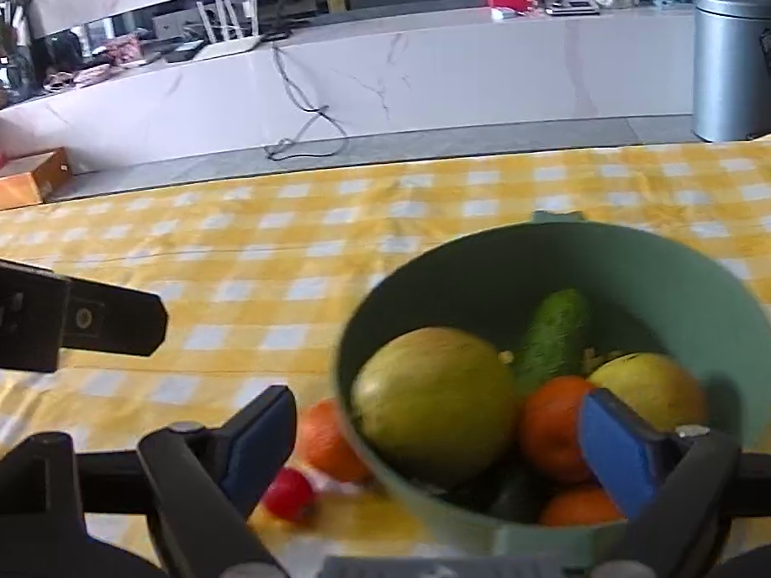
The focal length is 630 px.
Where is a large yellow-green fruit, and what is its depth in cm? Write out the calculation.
Pixel: (436, 403)
Endpoints: (380, 349), (497, 456)
Apparent size = sqrt((497 - 380)^2 + (456 - 349)^2) = 159 px
Real size ≈ 6.2 cm
Depth = focal length * real size / apparent size = 630 * 6.2 / 159 = 24.6 cm
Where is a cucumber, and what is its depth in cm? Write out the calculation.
Pixel: (555, 324)
Endpoints: (520, 341), (588, 345)
Apparent size = sqrt((588 - 520)^2 + (345 - 341)^2) = 68 px
Real size ≈ 3.5 cm
Depth = focal length * real size / apparent size = 630 * 3.5 / 68 = 32.4 cm
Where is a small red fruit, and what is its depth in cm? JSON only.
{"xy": [288, 496], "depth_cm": 27.6}
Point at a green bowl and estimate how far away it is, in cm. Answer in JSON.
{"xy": [720, 321], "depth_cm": 28.6}
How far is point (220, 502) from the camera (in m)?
0.071
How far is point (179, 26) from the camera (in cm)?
191.7
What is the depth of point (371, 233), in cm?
51.6
